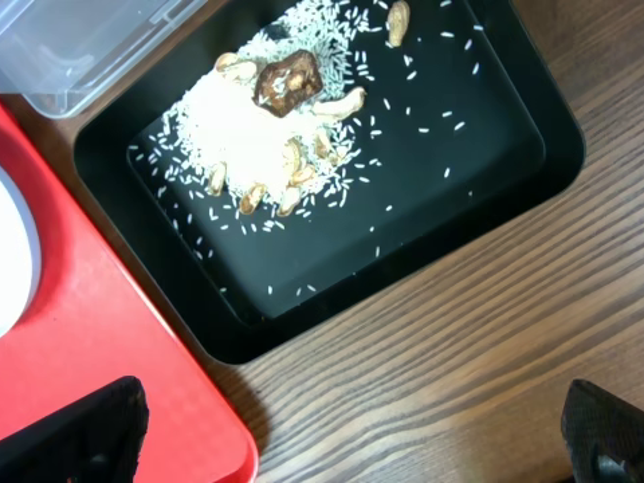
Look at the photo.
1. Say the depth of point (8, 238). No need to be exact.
361 millimeters
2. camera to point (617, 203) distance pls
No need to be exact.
258 millimeters
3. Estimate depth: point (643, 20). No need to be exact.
231 millimeters
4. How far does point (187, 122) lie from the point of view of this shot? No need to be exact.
304 millimeters
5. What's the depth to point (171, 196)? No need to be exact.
322 millimeters
